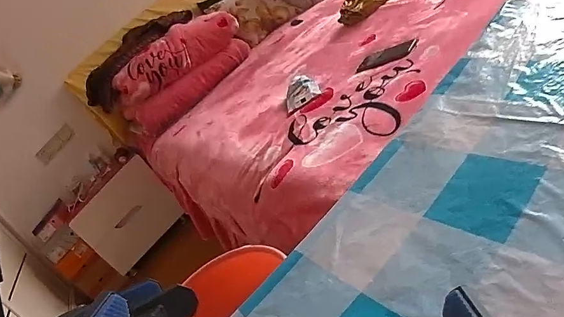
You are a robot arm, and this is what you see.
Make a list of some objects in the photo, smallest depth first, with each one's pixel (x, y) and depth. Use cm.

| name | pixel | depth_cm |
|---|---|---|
| black smartphone | [386, 56] | 75.4 |
| brown cloth | [98, 89] | 165.7 |
| white nightstand | [134, 209] | 183.4 |

